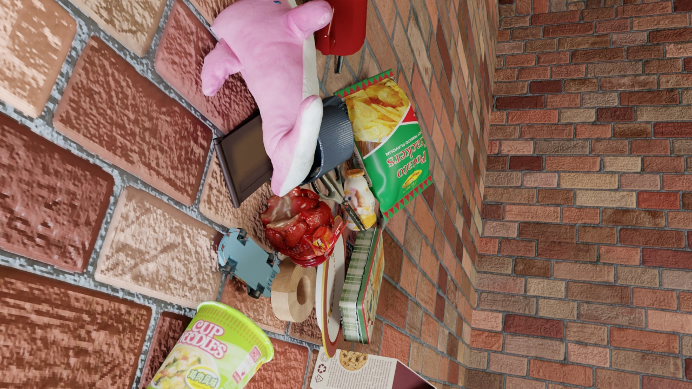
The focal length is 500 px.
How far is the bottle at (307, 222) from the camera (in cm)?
67.0
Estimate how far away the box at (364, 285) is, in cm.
92.3
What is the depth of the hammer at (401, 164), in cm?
114.8
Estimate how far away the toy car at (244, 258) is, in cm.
60.7
